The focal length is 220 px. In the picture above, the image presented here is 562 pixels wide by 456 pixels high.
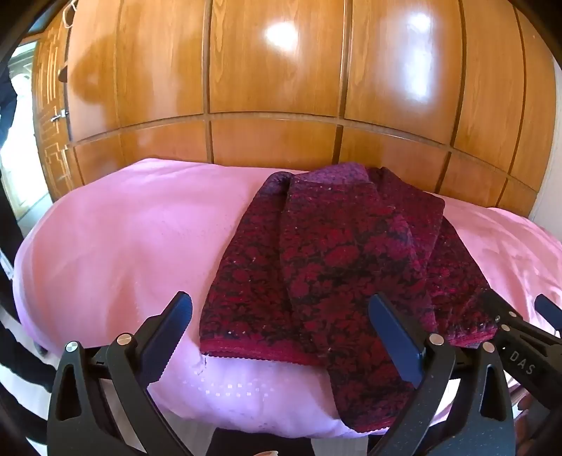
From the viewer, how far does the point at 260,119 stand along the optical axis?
21.23 inches

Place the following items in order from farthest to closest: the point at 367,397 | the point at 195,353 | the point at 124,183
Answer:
1. the point at 124,183
2. the point at 195,353
3. the point at 367,397

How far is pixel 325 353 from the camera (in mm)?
151

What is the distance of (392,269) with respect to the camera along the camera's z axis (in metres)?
0.159

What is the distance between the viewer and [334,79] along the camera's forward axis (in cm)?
45.1

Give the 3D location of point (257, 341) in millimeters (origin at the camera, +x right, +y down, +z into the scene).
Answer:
(-20, 90, 163)

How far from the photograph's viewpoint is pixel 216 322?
0.175m

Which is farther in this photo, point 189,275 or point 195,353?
point 189,275

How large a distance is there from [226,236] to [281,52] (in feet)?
1.609

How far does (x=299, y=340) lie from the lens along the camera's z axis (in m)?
0.169

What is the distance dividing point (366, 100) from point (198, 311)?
604 mm

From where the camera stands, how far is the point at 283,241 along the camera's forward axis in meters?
0.245

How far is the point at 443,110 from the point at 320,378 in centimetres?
71.5

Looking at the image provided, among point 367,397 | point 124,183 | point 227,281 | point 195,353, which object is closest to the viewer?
point 367,397

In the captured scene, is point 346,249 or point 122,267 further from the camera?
point 122,267

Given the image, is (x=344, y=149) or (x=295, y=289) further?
(x=344, y=149)

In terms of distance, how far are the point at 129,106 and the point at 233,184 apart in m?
0.524

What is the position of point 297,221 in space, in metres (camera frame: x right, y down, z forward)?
(0.019, -0.015, 0.277)

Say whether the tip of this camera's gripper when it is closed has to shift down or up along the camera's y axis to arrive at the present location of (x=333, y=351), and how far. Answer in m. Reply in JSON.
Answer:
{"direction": "down", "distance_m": 0.058}

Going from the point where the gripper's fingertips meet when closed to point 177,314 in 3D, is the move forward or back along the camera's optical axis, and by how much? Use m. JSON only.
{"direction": "back", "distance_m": 0.043}

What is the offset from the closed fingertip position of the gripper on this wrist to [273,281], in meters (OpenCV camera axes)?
(-0.008, 0.016, 0.094)

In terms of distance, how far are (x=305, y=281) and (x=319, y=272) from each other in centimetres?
1.4

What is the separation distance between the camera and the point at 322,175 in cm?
40.6

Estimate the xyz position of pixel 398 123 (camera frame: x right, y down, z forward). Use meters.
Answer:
(0.329, -0.310, 0.492)

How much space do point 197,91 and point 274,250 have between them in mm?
535

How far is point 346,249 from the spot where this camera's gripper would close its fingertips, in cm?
7.7

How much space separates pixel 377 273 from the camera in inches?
6.50
